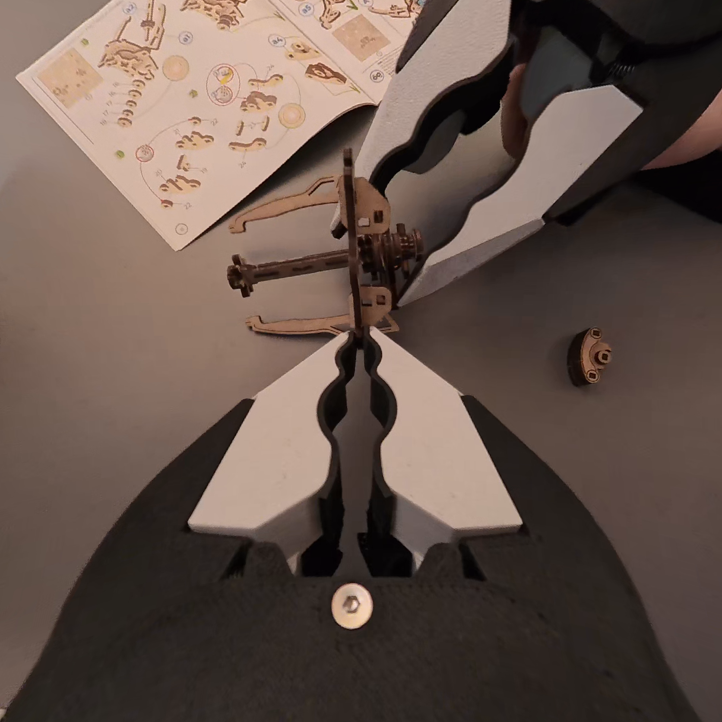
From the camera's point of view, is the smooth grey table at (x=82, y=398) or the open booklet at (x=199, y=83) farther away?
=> open booklet
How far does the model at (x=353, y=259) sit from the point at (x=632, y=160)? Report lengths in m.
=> 0.098
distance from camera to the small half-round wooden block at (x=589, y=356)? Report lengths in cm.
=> 18.4
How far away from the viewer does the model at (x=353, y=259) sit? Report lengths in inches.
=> 5.2
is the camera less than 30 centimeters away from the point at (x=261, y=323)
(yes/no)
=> yes
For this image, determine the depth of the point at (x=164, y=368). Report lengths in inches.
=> 6.9
